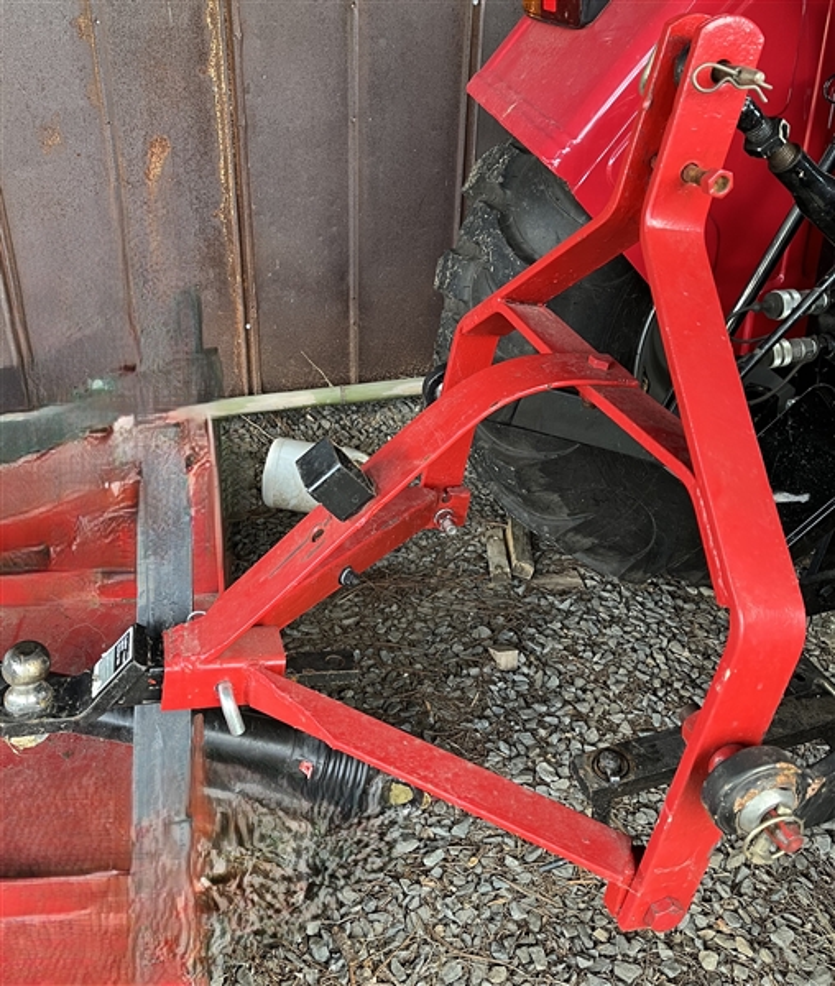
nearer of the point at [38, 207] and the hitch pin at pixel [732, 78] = The hitch pin at pixel [732, 78]
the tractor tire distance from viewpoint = 1.90 m
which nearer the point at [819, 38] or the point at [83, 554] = The point at [819, 38]
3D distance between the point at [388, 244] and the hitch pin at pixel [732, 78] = 1.35 m
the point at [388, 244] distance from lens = 2.66 m
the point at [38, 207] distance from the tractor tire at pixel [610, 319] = 1.00 m
